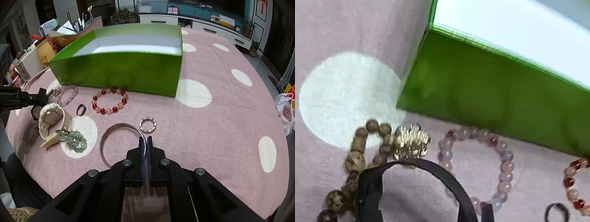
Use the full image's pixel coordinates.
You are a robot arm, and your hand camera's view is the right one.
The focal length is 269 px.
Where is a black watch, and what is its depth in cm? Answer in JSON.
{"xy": [403, 211], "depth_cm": 14.4}
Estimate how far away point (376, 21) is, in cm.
18.4
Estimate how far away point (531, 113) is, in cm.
16.2
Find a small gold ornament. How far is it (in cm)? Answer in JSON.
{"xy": [410, 138], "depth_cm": 15.0}
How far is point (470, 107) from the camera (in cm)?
16.0
